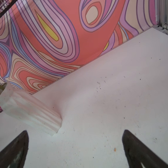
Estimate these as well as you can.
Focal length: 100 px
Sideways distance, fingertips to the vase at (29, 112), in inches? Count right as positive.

-5

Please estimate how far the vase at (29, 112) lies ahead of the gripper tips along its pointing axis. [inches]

6

